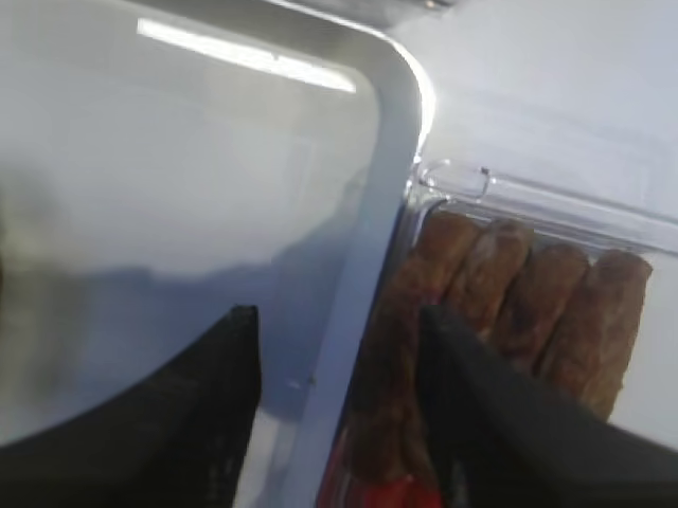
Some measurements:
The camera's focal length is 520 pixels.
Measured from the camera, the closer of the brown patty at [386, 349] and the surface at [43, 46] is the brown patty at [386, 349].
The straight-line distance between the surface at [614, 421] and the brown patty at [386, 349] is 6.4 inches.
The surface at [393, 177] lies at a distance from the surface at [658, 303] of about 5.7 inches.
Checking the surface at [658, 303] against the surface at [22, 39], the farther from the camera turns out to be the surface at [658, 303].
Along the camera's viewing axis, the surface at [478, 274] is 6.2 inches out.
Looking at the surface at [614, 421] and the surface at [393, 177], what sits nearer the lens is the surface at [393, 177].
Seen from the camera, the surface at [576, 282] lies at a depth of 6.8 inches.
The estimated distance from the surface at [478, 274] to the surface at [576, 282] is 1.6 inches.
